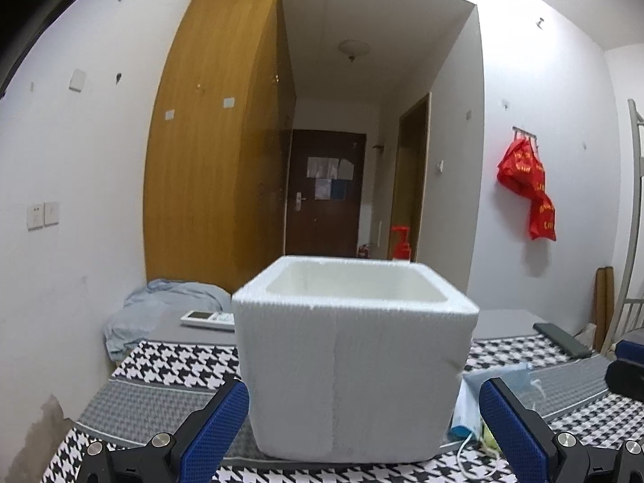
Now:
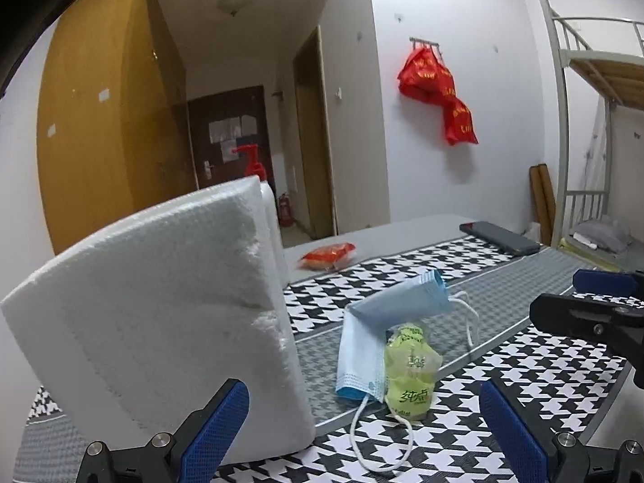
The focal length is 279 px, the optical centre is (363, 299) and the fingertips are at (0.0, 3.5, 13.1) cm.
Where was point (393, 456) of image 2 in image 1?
[482, 473]
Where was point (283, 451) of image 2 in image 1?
[416, 458]
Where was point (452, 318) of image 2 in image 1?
[523, 396]
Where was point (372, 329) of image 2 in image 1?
[474, 394]
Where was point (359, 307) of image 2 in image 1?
[469, 377]
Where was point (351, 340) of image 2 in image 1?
[464, 398]
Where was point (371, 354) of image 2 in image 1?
[475, 410]
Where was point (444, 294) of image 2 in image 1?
[529, 379]
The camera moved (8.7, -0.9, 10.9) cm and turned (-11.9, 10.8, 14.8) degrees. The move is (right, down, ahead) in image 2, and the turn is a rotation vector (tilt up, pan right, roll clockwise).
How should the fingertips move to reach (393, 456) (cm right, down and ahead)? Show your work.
Match in image 1: (482, 473)
Lens distortion: too large to triangulate
Depth by eye ≈ 15.8 cm
Right of the camera ≈ 2.0 cm
Down from the camera ≈ 10.1 cm
From the fingertips = (right, down, depth) - fingertips = (2.0, 10.1, 15.8) - (0.0, 3.5, 13.1) = (2.0, 6.6, 2.7) cm
Between the fingers? no
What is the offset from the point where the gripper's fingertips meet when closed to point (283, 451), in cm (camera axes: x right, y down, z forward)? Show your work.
Match in image 1: (416, 458)
Lens distortion: too large to triangulate
Depth by eye ≈ 15.6 cm
Right of the camera ≈ -5.2 cm
Down from the camera ≈ 9.8 cm
From the fingertips = (right, down, depth) - fingertips = (-5.2, 9.8, 15.6) - (0.0, 3.5, 13.1) = (-5.2, 6.3, 2.5) cm
Between the fingers? no
